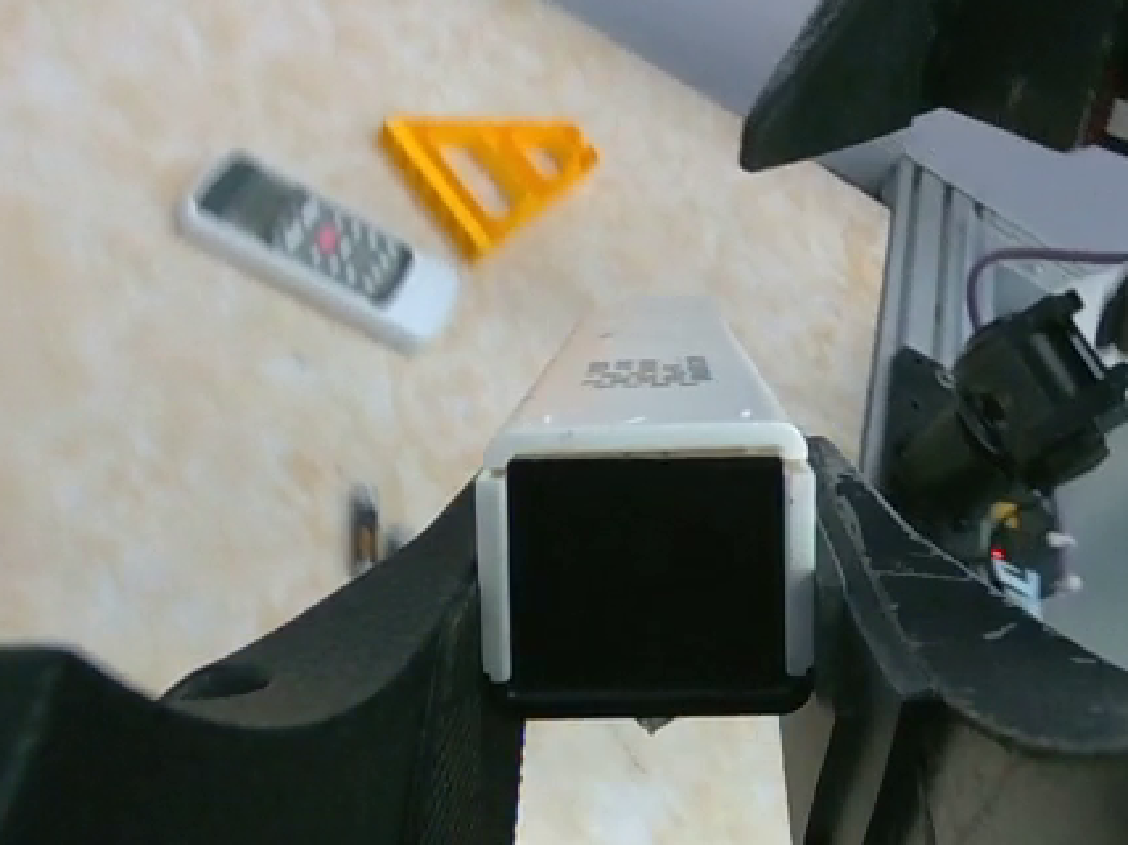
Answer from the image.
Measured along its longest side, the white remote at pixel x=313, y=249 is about 13.5 cm.
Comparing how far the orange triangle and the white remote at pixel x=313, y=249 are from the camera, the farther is the orange triangle.
